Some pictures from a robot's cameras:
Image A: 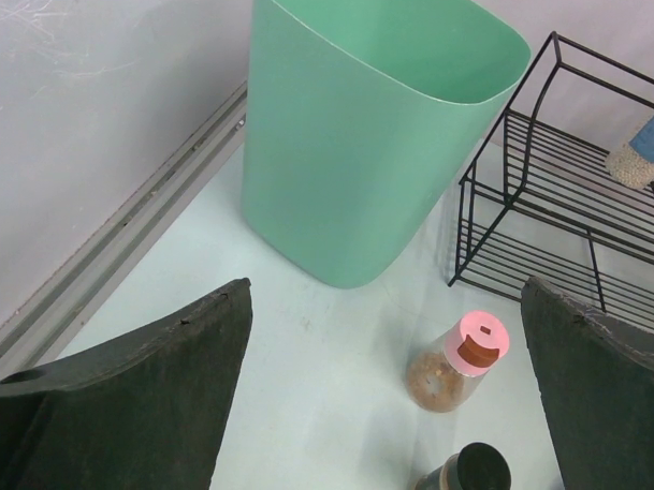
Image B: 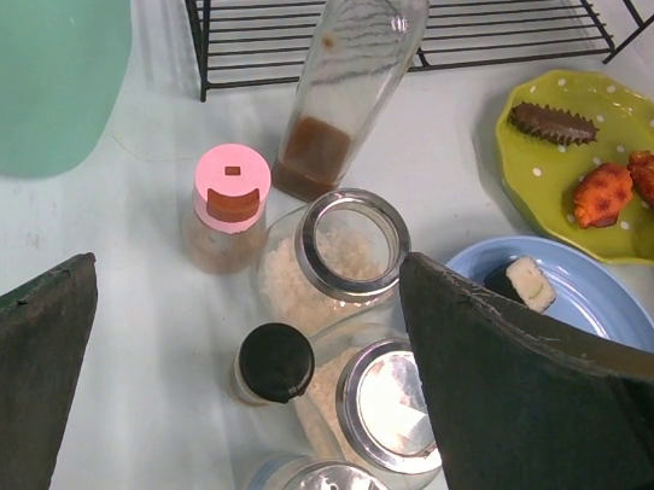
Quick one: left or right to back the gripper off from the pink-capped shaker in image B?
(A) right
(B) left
A
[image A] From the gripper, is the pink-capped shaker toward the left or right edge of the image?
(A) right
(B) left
A
